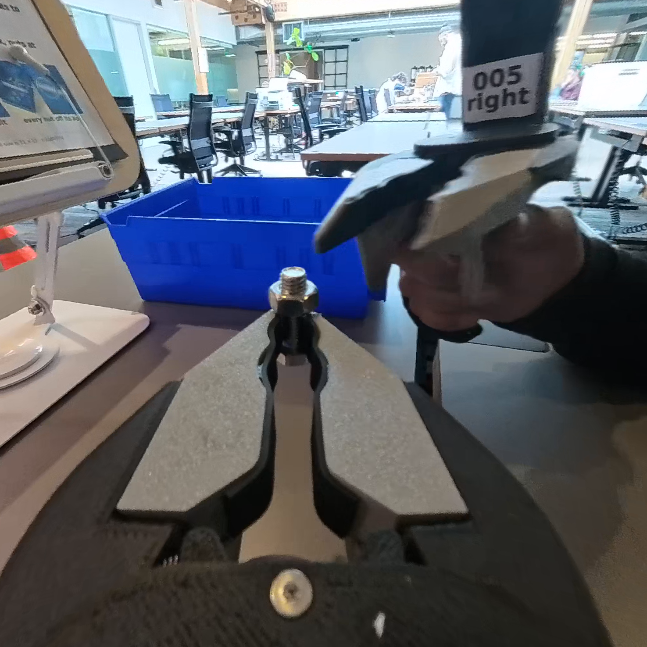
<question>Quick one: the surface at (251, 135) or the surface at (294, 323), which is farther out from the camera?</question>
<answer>The surface at (251, 135).</answer>
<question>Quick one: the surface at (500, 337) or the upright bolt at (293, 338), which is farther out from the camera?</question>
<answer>The surface at (500, 337).</answer>
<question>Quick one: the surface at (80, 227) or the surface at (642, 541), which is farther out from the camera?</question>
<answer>The surface at (80, 227).</answer>
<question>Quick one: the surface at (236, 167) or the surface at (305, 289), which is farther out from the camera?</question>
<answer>The surface at (236, 167).</answer>
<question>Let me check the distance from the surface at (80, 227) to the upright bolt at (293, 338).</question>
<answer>About 3763 mm.</answer>
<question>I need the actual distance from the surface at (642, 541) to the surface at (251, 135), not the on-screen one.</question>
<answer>About 4991 mm.</answer>
